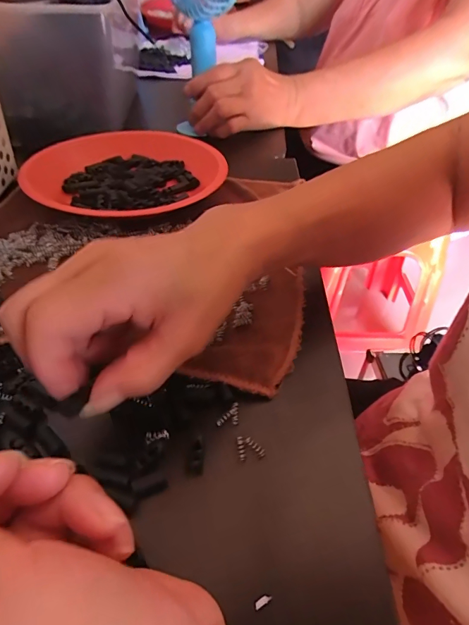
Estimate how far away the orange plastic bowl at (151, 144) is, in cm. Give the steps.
Edge pixels: (18, 173), (227, 173)
Actual size ≈ 21.1 cm
Size in pixels = 227 − 18 = 209 px
Focal length ≈ 410 px
Distance from the camera = focal length × actual size / size in pixels = 410 × 21.1 / 209 = 41.4 cm
